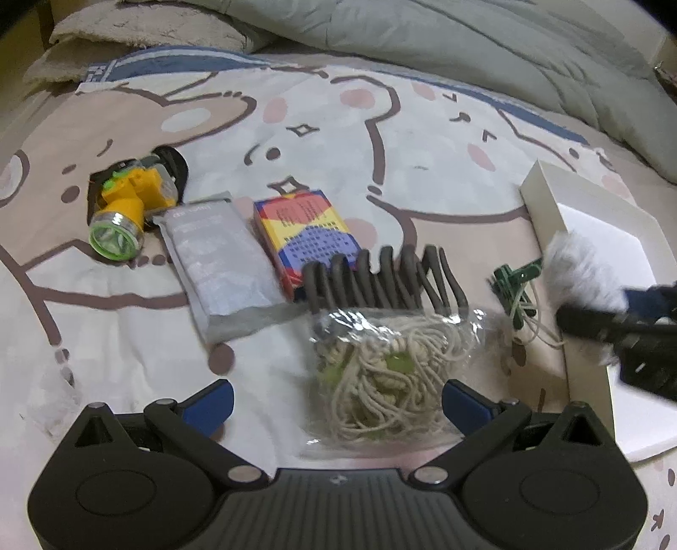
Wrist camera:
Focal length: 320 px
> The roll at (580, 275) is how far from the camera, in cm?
Close to 13.5 cm.
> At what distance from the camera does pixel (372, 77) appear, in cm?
Somewhere near 35.1 cm.
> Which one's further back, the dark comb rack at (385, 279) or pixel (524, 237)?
Pixel (524, 237) is more distant.
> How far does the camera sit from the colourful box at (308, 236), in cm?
Close to 22.2 cm.
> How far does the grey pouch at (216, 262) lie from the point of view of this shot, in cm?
That's 20.7 cm.
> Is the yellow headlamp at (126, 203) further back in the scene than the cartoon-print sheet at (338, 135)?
no
